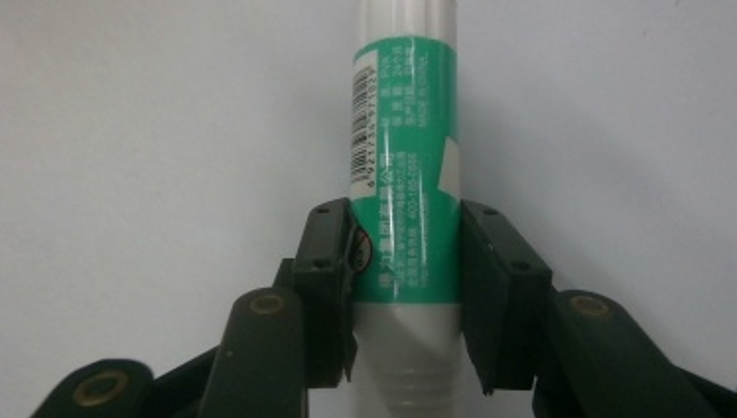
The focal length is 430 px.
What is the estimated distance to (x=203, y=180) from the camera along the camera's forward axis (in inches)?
5.66

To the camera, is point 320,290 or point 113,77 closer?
point 320,290

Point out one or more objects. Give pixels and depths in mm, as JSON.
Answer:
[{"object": "green-and-white tube", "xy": [402, 176], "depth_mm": 94}]

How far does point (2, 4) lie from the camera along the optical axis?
158 millimetres

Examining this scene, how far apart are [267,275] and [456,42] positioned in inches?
3.48

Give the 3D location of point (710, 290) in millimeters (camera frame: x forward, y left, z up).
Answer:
(138, -109, -26)

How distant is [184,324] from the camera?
13.3 cm

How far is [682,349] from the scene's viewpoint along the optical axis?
5.29 inches

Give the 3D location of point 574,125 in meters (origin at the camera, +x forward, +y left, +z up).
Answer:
(0.150, -0.071, 0.029)

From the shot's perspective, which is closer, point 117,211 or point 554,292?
point 554,292

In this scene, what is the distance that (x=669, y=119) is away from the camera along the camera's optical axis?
0.152m

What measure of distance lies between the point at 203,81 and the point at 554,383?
0.142m

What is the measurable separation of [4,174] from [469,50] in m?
0.169

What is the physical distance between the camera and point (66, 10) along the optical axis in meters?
0.158

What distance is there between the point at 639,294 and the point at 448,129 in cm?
9.1

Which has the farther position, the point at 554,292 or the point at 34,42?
the point at 34,42

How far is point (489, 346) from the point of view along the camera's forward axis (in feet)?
0.262

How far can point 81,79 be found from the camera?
0.152 metres
